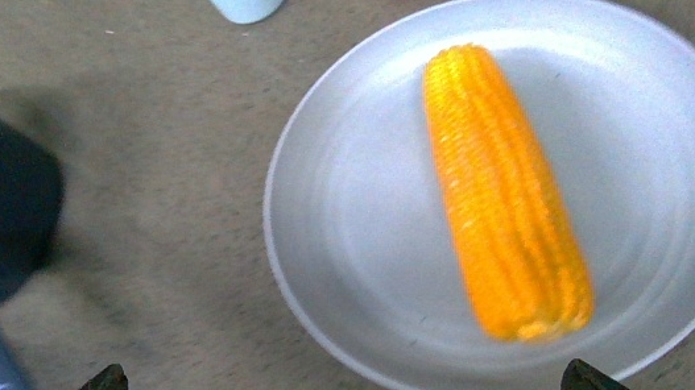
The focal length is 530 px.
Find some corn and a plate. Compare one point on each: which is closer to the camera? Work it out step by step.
Corn: pixel (526, 276), depth ≈ 21.1 cm
Plate: pixel (620, 95), depth ≈ 26.0 cm
Comparison: 21.1 < 26.0
Answer: corn
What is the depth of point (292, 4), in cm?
38.4
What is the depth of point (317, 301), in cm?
27.3
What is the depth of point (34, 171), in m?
0.379
